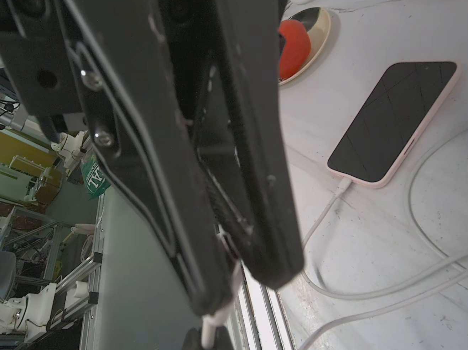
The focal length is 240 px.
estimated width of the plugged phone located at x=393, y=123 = 0.081 m
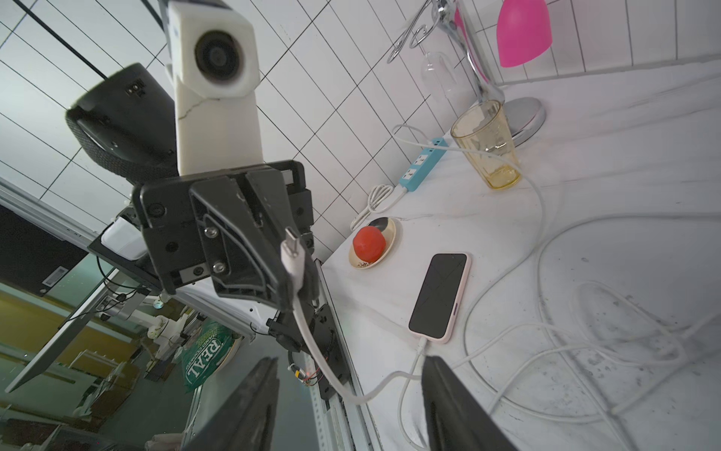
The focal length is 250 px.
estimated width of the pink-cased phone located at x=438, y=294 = 0.073 m
